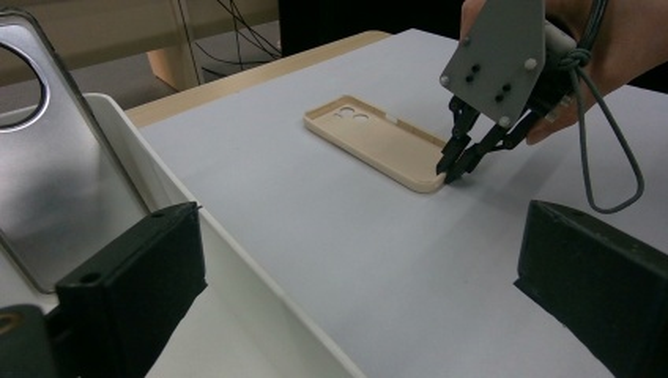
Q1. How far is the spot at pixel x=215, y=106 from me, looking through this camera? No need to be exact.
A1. 42 cm from the camera.

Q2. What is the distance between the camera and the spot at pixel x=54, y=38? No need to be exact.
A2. 125 cm or so.

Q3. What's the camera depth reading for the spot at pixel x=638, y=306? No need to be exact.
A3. About 6 cm from the camera.

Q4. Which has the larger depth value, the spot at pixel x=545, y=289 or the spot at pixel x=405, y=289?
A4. The spot at pixel x=405, y=289 is more distant.

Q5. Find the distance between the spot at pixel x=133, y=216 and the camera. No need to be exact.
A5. It's about 26 cm away.

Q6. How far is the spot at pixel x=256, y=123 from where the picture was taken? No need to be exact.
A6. It's roughly 39 cm from the lens.

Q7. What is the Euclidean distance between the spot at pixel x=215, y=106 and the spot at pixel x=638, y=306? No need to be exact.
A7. Approximately 43 cm.

